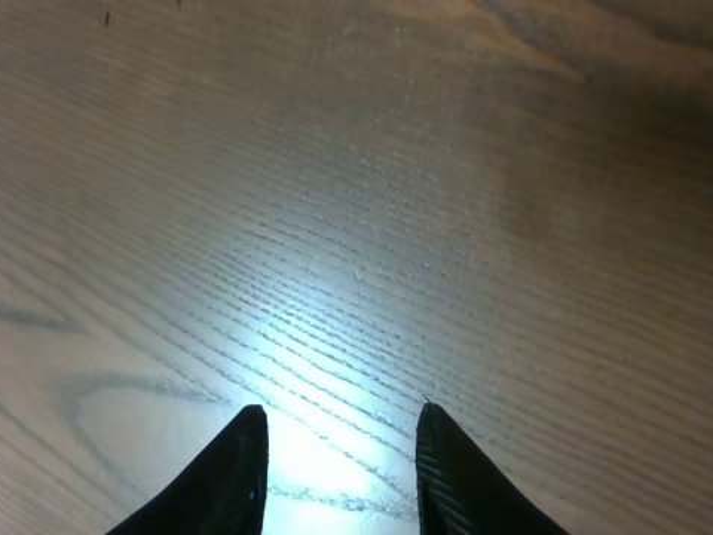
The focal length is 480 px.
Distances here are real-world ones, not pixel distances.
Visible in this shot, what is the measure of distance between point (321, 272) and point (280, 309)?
2.6 cm

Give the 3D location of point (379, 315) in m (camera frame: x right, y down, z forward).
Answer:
(0.009, 0.020, 0.202)

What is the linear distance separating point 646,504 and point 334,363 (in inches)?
5.20

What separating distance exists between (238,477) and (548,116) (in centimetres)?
16.1

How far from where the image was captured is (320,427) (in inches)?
8.52

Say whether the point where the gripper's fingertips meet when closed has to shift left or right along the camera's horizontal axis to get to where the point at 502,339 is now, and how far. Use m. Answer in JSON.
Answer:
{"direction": "right", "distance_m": 0.060}

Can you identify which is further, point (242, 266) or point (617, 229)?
point (242, 266)

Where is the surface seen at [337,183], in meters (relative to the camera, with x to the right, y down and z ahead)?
(-0.008, -0.034, 0.198)

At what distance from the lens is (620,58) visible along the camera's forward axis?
0.167 meters

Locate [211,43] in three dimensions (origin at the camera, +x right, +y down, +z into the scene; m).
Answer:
(-0.062, -0.095, 0.203)

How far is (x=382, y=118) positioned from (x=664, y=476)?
173 mm

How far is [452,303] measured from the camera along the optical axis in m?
0.194

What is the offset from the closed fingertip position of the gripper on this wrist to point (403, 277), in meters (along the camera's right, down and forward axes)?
(0.022, -0.031, 0.102)

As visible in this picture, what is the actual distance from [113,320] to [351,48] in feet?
0.561

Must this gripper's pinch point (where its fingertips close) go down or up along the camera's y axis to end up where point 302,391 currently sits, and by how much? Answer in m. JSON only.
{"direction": "down", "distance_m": 0.021}

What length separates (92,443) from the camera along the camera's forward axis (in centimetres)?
25.2

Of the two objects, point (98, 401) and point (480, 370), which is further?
point (98, 401)

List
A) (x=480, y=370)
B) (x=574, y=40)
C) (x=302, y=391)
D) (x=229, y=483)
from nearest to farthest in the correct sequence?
(x=229, y=483)
(x=574, y=40)
(x=480, y=370)
(x=302, y=391)

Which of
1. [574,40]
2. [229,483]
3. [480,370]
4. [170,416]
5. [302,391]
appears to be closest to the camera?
[229,483]

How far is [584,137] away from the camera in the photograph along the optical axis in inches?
6.83

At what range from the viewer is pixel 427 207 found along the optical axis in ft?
0.626

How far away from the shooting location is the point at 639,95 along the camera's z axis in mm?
167

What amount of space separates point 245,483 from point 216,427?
0.169m

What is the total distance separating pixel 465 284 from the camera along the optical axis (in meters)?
0.191

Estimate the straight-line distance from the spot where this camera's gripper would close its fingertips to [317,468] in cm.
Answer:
13.9

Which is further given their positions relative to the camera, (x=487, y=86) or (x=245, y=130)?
(x=245, y=130)

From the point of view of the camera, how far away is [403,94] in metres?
0.186
